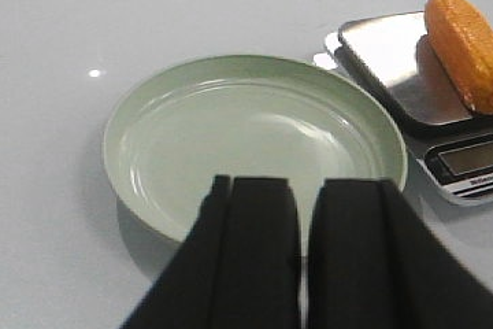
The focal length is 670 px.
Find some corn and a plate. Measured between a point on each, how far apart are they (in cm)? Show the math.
Corn: at (484, 67), depth: about 46.3 cm
Plate: at (237, 115), depth: about 49.0 cm
Difference in the image plane: about 17.6 cm
Depth difference = 49.0 - 46.3 = 2.7 cm
Distance = sqrt(difference in the image plane^2 + depth difference^2) = sqrt(17.6^2 + 2.7^2) = 17.8 cm
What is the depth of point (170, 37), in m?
0.580
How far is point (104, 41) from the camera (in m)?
0.563
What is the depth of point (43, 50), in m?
0.543
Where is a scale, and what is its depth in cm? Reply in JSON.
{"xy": [479, 159], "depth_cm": 45.9}
